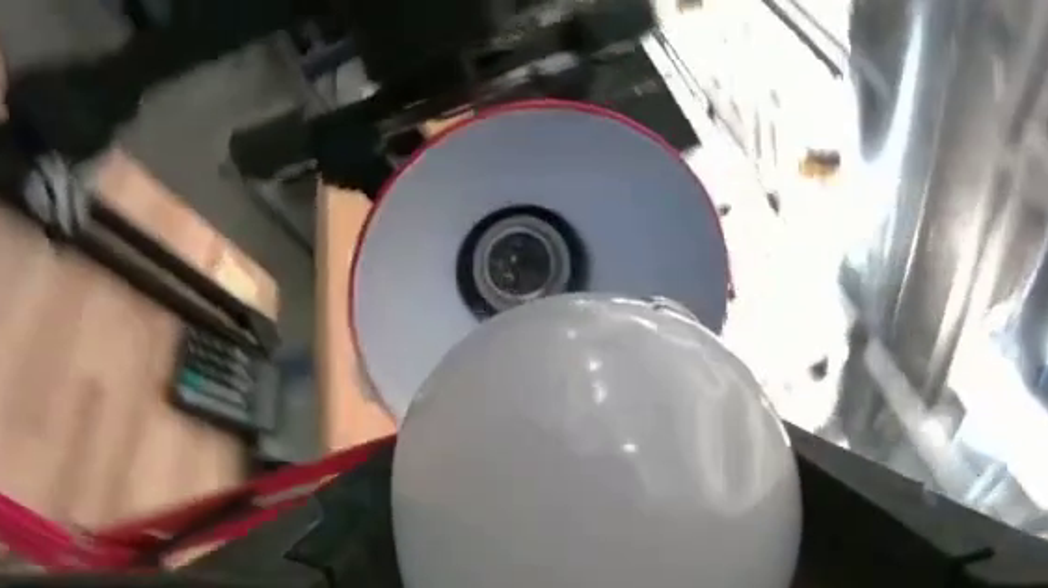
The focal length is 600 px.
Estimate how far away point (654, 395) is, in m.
0.075
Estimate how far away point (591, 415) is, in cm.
7.3
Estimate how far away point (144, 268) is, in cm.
69.5
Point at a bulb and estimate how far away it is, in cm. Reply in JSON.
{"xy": [596, 503], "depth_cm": 7.1}
